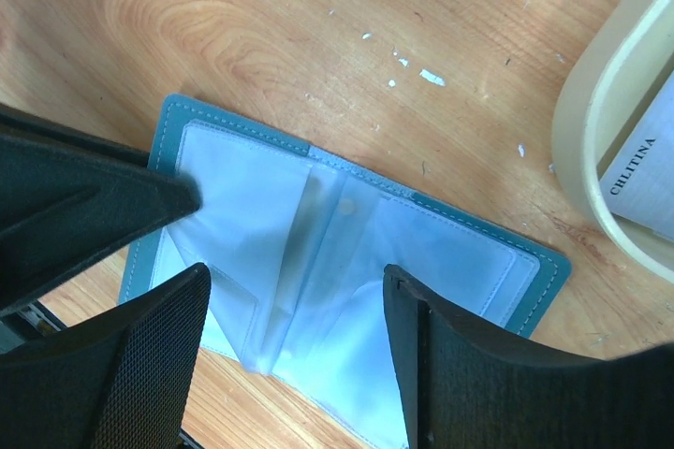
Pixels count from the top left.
In screen terms, is the beige tray at x=579, y=178 up or down from the holder at x=480, y=253? up
Which side is the holder at x=480, y=253 on compared to the whitish-grey credit card in the image, right or left? left
If the beige tray at x=579, y=178 is the reference, is the holder at x=480, y=253 closer to the camera or farther away? farther
Give the horizontal direction the beige tray at x=579, y=178 has to move in to be centred in the image. left
